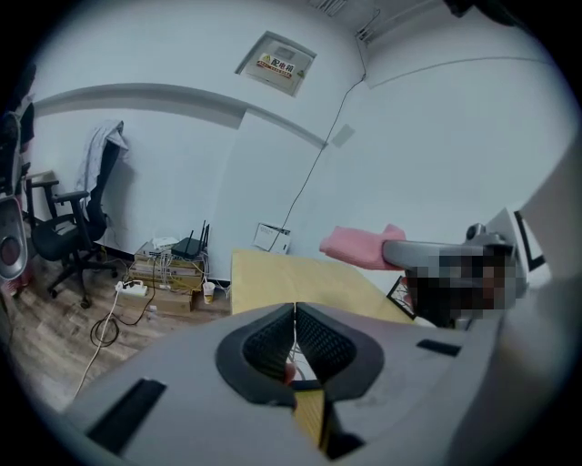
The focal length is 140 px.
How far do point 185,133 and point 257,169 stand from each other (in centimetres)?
60.3

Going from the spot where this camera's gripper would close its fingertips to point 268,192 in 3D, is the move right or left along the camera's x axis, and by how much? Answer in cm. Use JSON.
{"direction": "left", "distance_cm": 18.6}

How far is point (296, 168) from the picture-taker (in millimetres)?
985

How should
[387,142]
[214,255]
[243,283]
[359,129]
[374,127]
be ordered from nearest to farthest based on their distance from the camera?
[243,283]
[387,142]
[374,127]
[359,129]
[214,255]

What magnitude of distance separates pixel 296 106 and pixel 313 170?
19.51 inches

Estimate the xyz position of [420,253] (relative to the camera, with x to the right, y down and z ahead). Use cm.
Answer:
(11.6, 1.8, 9.7)

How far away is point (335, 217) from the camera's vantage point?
877 mm

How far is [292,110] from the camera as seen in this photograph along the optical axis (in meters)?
0.768

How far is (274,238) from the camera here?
1.060 metres

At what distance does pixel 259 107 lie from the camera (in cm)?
70.2

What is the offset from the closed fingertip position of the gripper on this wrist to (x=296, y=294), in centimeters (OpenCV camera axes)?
(0.1, 11.0, 23.8)

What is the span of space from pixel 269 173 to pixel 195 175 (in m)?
0.547

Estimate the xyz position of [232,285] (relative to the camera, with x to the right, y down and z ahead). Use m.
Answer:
(-0.142, 0.123, 0.297)

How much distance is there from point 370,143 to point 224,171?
976 millimetres

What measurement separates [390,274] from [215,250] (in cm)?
114.5

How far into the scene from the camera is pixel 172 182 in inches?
30.42

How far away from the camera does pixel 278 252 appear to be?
1064 mm

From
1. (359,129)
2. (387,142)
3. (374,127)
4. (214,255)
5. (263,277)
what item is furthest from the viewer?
(214,255)

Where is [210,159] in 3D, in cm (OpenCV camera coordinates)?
(-58.7, -52.6, 82.7)

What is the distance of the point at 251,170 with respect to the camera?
0.887m

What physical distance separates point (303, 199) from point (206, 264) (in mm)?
909

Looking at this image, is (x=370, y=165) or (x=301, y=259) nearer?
(x=301, y=259)

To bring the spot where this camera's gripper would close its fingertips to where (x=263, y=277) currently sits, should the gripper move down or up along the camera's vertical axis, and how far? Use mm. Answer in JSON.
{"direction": "down", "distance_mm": 70}

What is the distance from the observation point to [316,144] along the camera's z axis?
0.962 m

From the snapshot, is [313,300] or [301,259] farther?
[301,259]

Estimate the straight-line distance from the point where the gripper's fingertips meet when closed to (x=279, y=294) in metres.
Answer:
0.244

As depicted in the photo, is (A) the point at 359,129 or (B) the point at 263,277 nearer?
(B) the point at 263,277
